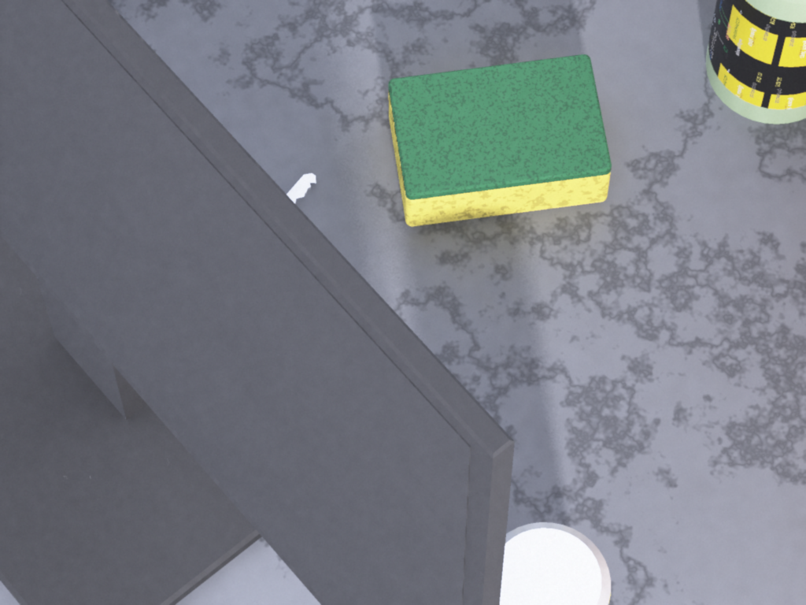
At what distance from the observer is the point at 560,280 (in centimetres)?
129.1

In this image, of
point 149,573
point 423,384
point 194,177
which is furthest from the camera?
point 149,573

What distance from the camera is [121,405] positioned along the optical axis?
1.237 meters

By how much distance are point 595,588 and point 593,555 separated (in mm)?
14

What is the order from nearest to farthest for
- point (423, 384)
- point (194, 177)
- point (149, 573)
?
point (423, 384), point (194, 177), point (149, 573)

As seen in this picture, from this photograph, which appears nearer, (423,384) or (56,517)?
(423,384)

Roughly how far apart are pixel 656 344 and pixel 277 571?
21.0 cm

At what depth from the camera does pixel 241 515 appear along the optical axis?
1.231 m

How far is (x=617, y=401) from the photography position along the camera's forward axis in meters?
1.265

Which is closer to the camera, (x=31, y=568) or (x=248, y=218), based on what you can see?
(x=248, y=218)

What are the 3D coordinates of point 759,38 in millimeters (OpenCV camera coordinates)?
(166, -123, 1258)

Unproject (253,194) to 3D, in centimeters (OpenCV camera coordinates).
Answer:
(-4.3, -3.1, 78.1)

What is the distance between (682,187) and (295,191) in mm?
188

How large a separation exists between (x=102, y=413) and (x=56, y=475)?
3.6cm

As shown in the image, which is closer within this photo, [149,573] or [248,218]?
[248,218]

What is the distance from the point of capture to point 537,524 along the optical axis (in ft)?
3.611

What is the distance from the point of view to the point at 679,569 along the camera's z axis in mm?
1230

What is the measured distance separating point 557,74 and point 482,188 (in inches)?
2.77

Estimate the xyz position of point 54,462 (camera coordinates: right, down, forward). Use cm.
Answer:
(-16.0, 7.3, 124.2)

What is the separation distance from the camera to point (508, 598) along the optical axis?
1085 millimetres

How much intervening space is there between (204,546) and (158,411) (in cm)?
13.1

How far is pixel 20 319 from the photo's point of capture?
127.2 cm

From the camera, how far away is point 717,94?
133.1 centimetres
